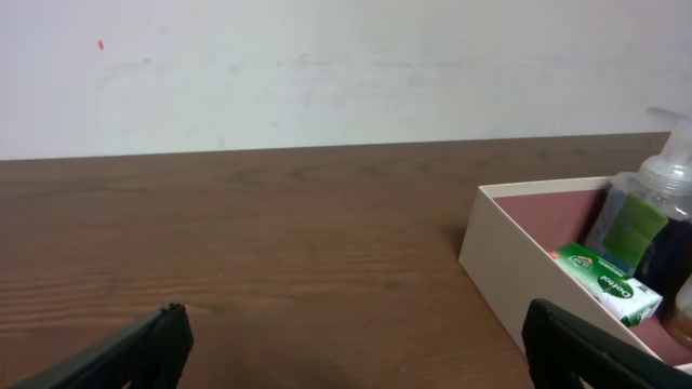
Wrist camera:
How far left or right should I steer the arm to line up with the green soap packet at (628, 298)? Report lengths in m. 0.230 m right
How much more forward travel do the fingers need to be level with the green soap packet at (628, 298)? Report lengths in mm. 148 mm
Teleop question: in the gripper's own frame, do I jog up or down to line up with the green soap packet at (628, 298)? down
